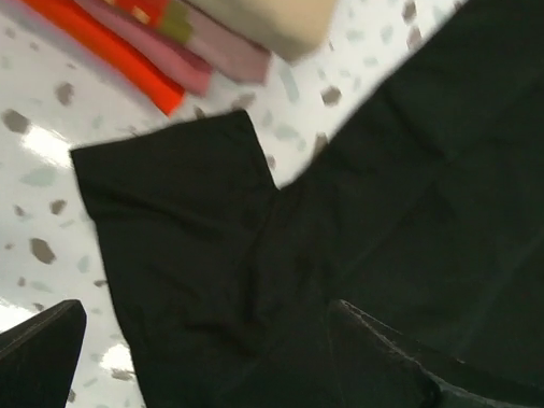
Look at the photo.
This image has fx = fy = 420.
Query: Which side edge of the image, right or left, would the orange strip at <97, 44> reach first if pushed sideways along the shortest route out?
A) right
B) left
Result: B
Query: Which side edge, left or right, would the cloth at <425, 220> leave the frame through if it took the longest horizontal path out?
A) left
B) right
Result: A
